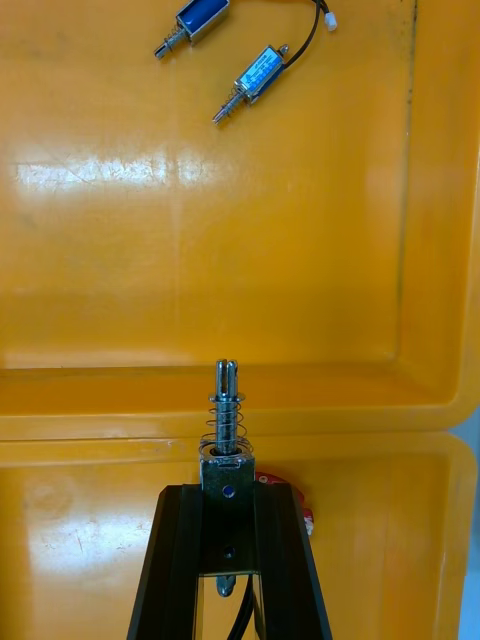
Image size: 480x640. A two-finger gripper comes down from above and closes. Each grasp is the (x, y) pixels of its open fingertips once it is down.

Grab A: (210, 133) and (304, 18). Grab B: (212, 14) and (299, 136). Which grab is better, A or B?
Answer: A

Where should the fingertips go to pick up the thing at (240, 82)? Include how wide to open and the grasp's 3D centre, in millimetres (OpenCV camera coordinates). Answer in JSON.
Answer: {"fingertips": [[242, 51], [285, 97]], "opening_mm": 38, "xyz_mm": [21, -145, 240]}

